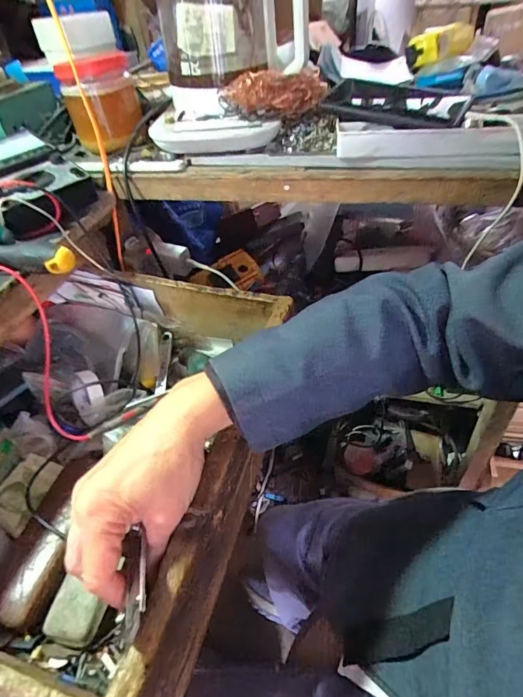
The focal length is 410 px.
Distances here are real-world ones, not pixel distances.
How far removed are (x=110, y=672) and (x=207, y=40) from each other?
798 millimetres

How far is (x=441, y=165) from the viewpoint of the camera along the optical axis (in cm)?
44.0

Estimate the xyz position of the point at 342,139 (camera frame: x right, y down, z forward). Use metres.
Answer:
(0.090, -0.231, 0.457)

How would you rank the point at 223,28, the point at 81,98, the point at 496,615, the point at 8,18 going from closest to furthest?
the point at 496,615 < the point at 81,98 < the point at 223,28 < the point at 8,18

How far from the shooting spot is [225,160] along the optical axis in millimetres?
503

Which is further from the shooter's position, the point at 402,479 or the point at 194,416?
the point at 402,479

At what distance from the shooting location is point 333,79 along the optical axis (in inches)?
20.65

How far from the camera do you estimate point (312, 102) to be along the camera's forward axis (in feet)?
1.639

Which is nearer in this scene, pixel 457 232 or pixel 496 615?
pixel 496 615

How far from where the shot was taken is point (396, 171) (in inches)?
17.91

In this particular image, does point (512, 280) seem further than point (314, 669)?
No

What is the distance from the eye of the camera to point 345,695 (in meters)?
0.382

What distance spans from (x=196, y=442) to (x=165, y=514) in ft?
0.169

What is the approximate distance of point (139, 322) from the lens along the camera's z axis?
0.499m

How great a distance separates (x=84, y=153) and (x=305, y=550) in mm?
608

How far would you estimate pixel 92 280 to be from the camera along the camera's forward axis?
1.739ft

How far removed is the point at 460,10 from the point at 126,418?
2.764 m

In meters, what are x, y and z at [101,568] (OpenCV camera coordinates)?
(-0.102, 0.140, 0.264)

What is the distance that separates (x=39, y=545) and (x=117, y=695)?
0.576 ft

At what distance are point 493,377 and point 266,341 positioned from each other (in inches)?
6.89

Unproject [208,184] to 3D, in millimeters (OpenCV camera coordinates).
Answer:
(-65, -202, 510)

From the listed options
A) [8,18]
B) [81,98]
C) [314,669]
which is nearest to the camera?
[314,669]

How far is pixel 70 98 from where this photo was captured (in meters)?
0.514
